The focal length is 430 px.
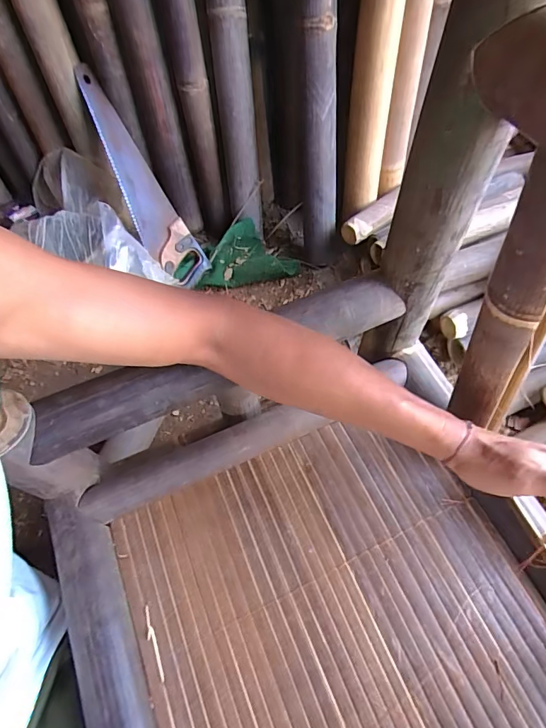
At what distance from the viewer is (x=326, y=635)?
1.391 ft

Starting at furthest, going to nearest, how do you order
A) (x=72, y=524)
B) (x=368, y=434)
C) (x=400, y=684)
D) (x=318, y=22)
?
(x=318, y=22), (x=368, y=434), (x=72, y=524), (x=400, y=684)

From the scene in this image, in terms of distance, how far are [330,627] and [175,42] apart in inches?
38.91

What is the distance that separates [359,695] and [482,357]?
0.33 meters

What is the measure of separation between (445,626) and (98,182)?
1.08 m

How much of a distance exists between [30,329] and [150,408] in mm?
180

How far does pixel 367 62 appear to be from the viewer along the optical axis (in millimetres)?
776

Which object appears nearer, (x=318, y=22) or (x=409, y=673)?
(x=409, y=673)

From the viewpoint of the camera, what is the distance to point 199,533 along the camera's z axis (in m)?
0.48

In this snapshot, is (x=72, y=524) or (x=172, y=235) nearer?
(x=72, y=524)

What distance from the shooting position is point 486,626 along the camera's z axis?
420 millimetres

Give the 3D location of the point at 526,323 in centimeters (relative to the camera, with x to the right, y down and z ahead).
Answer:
(19.2, -3.1, 32.8)

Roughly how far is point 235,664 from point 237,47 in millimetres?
1006

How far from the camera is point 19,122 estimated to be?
96.9 cm

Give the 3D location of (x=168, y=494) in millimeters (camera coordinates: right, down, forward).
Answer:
(-119, 148, 493)

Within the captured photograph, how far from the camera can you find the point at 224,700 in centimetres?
40.8

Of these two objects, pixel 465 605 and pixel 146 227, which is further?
pixel 146 227

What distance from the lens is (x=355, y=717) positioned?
1.287 ft

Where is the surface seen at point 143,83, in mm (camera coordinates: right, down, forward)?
(-263, -570, 880)

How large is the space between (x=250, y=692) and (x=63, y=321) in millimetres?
381

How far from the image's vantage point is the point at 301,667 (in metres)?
0.41

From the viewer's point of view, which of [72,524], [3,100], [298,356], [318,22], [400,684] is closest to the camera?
[298,356]

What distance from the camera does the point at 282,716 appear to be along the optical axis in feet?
1.31
